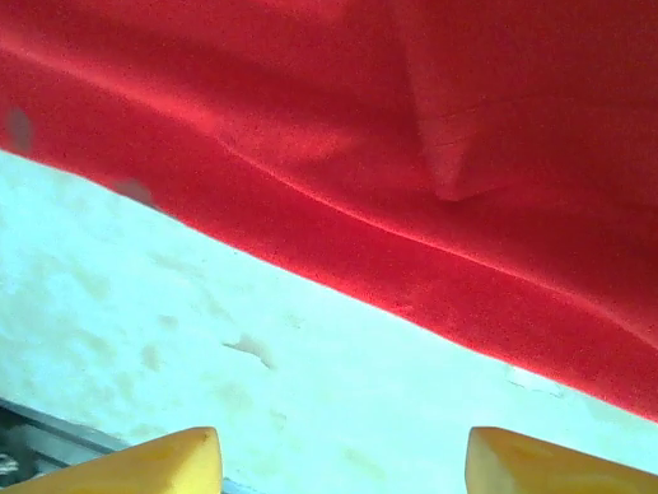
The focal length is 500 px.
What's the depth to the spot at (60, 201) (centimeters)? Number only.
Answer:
22.7
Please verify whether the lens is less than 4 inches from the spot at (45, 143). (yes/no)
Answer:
No
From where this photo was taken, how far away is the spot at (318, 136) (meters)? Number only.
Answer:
0.152
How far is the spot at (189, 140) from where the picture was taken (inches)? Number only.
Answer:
6.9
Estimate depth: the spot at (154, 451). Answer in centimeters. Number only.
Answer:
8.0
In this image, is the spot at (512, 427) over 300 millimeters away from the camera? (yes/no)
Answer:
No
